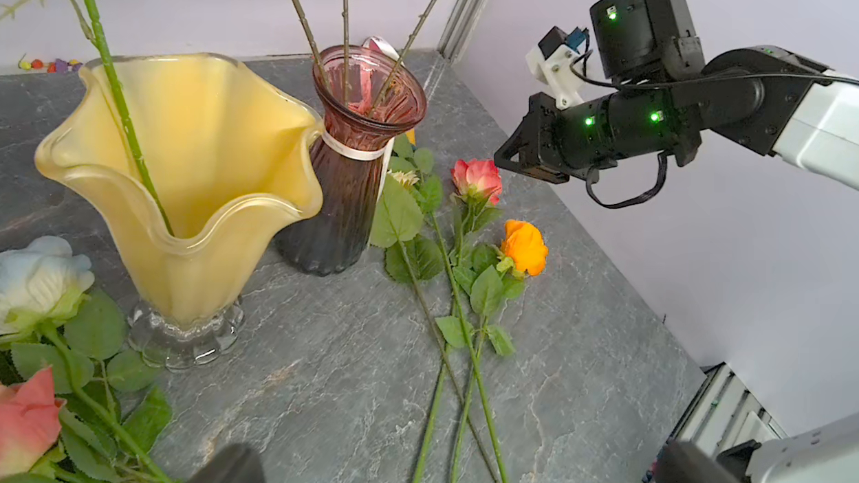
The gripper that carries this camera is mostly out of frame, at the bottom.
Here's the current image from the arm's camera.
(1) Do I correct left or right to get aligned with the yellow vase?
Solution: left
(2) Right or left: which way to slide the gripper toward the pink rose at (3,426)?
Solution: left
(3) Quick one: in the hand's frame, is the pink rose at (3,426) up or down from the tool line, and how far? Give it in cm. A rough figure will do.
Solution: down 15
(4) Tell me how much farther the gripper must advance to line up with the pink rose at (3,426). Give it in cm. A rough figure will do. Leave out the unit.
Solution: 13
